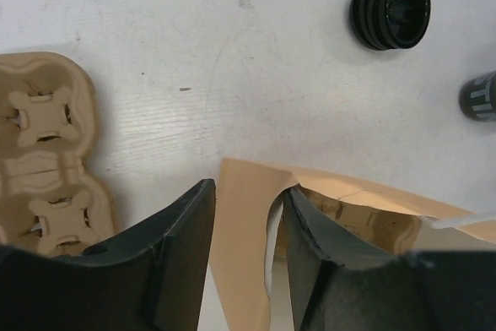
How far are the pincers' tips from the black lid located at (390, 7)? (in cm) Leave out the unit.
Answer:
35.8
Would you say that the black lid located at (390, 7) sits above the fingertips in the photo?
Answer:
yes
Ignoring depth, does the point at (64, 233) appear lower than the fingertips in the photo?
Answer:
yes
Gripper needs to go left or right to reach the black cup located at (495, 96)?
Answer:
right
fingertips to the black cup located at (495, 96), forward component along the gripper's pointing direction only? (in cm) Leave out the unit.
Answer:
24.4
